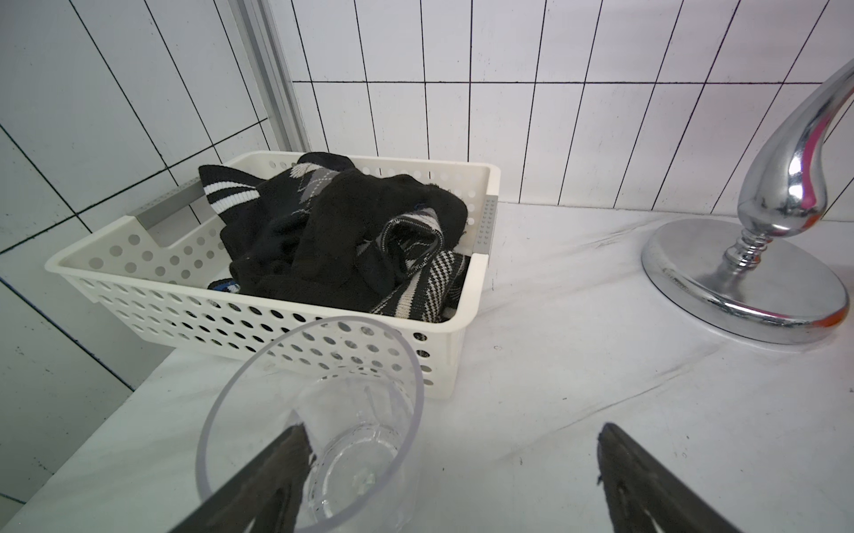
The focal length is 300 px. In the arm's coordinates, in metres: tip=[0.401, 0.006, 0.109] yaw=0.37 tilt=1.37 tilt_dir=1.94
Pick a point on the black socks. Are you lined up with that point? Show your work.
Black socks: at (333, 232)
Spot straight below the gripper: (444, 527)
Offset right in the picture ≈ -0.083 m
Offset up in the picture ≈ 0.154 m
Picture right, in the arm's axes = (cos(yaw), sin(yaw)) = (cos(0.37), sin(0.37)) = (0.932, 0.362)
Picture up, in the arm's axes = (-sin(yaw), cos(yaw)) = (-0.362, 0.932)
Move = offset right · picture right + offset up · picture up = -0.083 · (0.932, 0.362) + 0.154 · (-0.362, 0.932) = (-0.133, 0.113) m
Goal = tip + move = (0.401, 0.006) + (-0.133, 0.113) = (0.268, 0.119) m
Distance to move = √((-0.133)² + 0.113²) = 0.175 m
Lined up (within 0.02 m)? 0.175 ≥ 0.02, so no
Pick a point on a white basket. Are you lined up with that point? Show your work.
White basket: at (230, 324)
Spot straight below the gripper: (444, 527)
Offset right in the picture ≈ -0.144 m
Offset up in the picture ≈ 0.094 m
Picture right, in the arm's axes = (cos(yaw), sin(yaw)) = (cos(0.37), sin(0.37)) = (0.932, 0.362)
Picture up, in the arm's axes = (-sin(yaw), cos(yaw)) = (-0.362, 0.932)
Move = offset right · picture right + offset up · picture up = -0.144 · (0.932, 0.362) + 0.094 · (-0.362, 0.932) = (-0.168, 0.035) m
Goal = tip + move = (0.401, 0.006) + (-0.168, 0.035) = (0.233, 0.041) m
Distance to move = √((-0.168)² + 0.035²) = 0.172 m
Lined up (within 0.02 m)? 0.172 ≥ 0.02, so no
